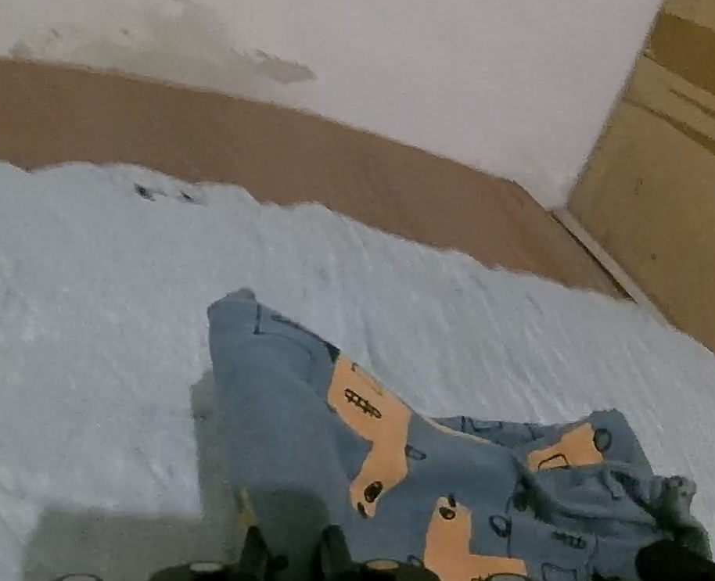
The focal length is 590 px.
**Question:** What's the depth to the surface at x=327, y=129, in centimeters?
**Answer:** The camera is 124 centimeters from the surface at x=327, y=129.

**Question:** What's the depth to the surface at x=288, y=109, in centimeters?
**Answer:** The camera is 129 centimeters from the surface at x=288, y=109.

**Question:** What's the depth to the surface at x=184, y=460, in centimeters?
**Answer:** The camera is 28 centimeters from the surface at x=184, y=460.

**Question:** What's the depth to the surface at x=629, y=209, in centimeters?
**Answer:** The camera is 128 centimeters from the surface at x=629, y=209.

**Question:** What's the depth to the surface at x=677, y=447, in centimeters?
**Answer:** The camera is 49 centimeters from the surface at x=677, y=447.

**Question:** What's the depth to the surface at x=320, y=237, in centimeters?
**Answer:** The camera is 56 centimeters from the surface at x=320, y=237.

